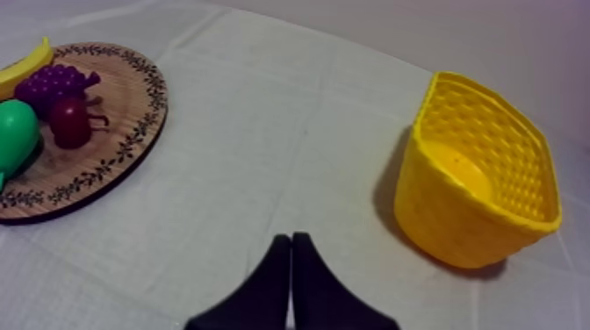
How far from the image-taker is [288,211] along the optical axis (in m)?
0.318

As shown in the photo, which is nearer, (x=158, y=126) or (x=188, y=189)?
(x=188, y=189)

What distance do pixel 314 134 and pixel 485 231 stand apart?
22.2 centimetres

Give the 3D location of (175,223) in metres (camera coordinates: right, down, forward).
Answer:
(-0.112, 0.049, 0.278)

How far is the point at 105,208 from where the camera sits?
0.265m

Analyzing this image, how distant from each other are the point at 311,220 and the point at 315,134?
0.121 meters

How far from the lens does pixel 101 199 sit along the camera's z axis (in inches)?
10.61

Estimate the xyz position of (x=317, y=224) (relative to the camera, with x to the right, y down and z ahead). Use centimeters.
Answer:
(1.2, 5.4, 31.6)

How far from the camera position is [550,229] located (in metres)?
0.238

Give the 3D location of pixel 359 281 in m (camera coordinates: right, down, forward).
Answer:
(0.048, 0.101, 0.286)

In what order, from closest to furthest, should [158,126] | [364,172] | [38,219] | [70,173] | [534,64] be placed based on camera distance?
[38,219] < [70,173] < [158,126] < [364,172] < [534,64]

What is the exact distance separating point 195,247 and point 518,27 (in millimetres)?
648

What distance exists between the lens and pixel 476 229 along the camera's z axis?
0.256m

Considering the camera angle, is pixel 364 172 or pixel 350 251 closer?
pixel 350 251

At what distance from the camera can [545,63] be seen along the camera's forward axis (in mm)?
543

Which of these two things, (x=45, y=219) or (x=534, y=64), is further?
(x=534, y=64)

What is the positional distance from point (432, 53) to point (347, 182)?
0.381 m

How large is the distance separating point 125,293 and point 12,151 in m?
0.177

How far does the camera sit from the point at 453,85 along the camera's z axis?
38.6cm

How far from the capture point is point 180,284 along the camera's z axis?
0.795 ft

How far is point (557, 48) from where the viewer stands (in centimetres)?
51.7

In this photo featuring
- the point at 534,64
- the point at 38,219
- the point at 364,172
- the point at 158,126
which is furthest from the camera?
the point at 534,64

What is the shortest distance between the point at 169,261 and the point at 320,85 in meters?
0.320
